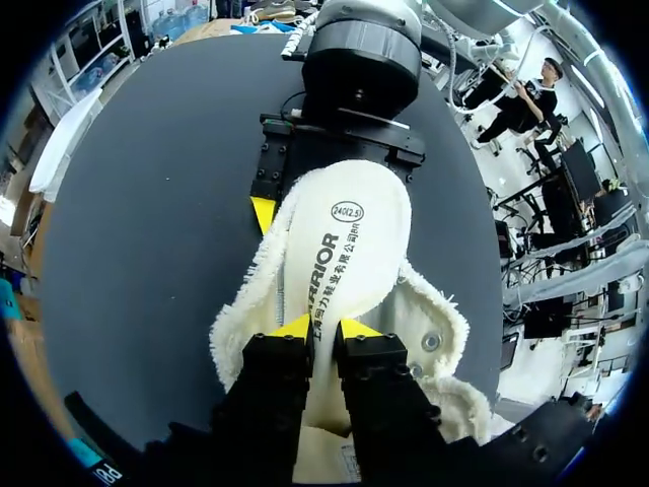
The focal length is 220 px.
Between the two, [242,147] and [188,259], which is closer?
[188,259]

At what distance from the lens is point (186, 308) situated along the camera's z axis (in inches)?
5.56

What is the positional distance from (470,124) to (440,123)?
2.227 meters

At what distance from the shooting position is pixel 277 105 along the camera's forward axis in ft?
0.722

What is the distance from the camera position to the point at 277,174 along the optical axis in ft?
0.506

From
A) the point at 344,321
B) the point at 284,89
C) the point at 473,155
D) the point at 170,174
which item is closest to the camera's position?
the point at 344,321

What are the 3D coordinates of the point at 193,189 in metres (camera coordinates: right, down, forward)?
(-0.125, -0.046, 0.170)

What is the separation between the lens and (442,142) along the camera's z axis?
0.264 metres

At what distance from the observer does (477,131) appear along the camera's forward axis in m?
1.691

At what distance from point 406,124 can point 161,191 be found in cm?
31.2

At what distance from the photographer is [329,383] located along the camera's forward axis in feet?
0.303

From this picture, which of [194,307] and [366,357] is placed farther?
[194,307]

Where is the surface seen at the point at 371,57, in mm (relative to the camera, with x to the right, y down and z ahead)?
(20, -82, 70)

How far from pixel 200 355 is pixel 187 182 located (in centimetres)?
15.8

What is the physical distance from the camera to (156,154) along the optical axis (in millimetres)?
171

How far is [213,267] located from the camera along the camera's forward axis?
0.513ft

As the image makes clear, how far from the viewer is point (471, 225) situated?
0.229 m

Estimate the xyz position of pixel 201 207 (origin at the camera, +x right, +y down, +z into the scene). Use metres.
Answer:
(-0.112, -0.028, 0.167)

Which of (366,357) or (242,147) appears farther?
(242,147)

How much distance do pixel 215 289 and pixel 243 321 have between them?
0.078 metres

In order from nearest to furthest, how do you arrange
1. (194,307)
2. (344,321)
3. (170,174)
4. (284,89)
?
(344,321) < (194,307) < (170,174) < (284,89)

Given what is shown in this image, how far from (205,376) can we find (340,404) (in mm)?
116

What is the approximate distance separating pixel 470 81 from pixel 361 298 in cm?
211.3
